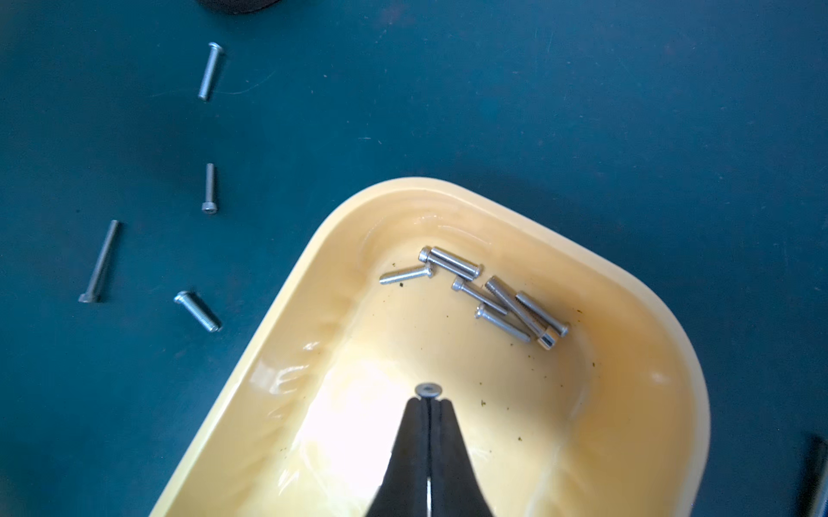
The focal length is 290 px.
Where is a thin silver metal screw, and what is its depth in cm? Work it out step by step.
Pixel: (217, 49)
Endpoints: (204, 101), (216, 43)
Size in pixels = sqrt((216 - 204)^2 + (101 - 43)^2) = 59 px
Actual size ≈ 5.1 cm
Depth = focal length * actual size / size in pixels = 290 * 5.1 / 59 = 25.1 cm
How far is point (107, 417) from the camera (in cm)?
18.7
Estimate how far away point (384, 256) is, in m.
0.190
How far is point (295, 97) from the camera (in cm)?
22.6
